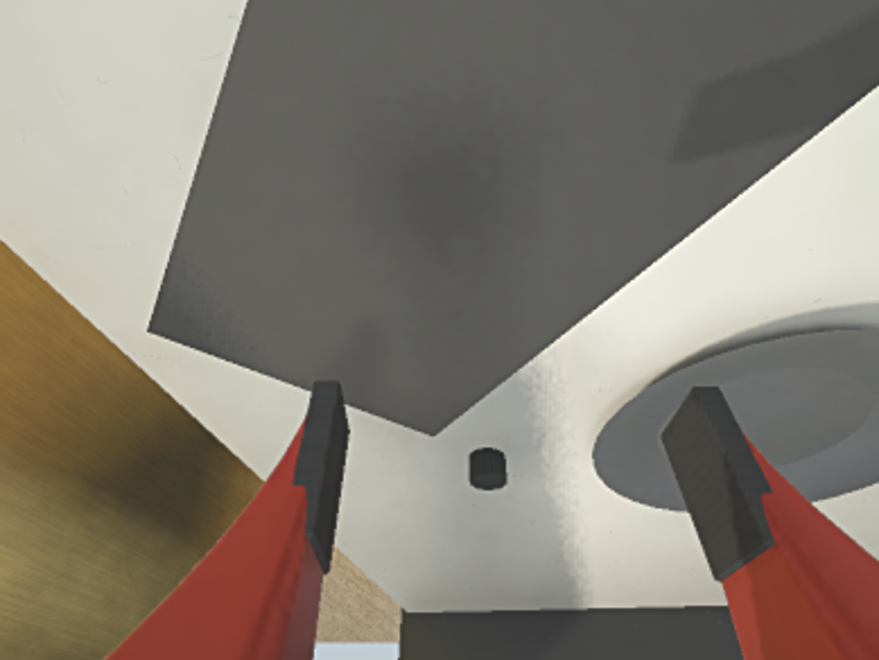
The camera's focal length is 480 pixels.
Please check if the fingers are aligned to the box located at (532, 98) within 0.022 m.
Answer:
No.
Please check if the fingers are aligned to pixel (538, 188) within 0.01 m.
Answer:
No.
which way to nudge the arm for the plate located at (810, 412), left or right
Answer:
Right.
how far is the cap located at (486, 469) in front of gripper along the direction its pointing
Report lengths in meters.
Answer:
0.14 m.
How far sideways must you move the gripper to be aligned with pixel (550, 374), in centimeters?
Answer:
7 cm to the right.
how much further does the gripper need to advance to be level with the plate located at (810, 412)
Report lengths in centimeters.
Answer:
15 cm.
